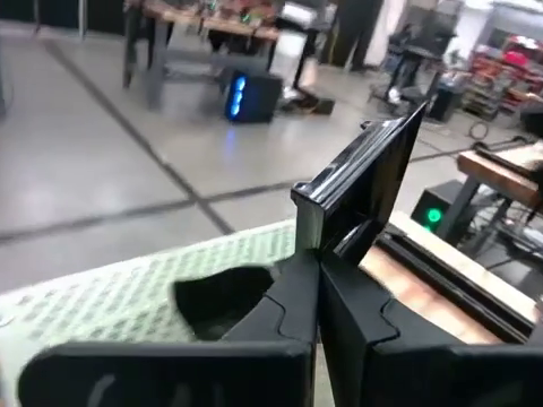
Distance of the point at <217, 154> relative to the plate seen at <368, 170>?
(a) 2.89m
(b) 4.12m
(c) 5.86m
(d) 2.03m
a
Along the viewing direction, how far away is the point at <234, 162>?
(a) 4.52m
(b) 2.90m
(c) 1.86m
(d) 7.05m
b
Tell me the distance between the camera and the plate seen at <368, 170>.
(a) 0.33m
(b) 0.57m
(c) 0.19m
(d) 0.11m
d
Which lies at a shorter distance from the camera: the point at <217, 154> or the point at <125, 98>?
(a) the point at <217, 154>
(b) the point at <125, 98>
a
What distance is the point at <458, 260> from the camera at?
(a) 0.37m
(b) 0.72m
b
